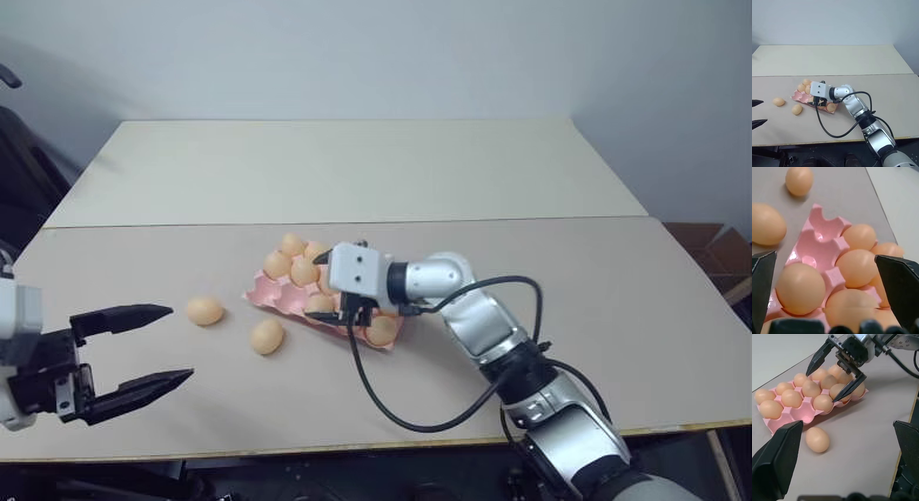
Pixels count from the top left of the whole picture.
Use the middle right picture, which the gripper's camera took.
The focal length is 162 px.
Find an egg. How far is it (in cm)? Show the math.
Pixel: (800, 288)
Opposite edges: (789, 312), (812, 267)
Span in the image = √((812 − 789)² + (312 − 267)²) = 51 px
Actual span ≈ 3.9 cm
Distance = focal length × actual span / span in the image = 162 × 3.9 / 51 = 12.4 cm
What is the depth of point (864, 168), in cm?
44.5
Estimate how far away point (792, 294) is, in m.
0.12
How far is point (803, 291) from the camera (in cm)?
12.2
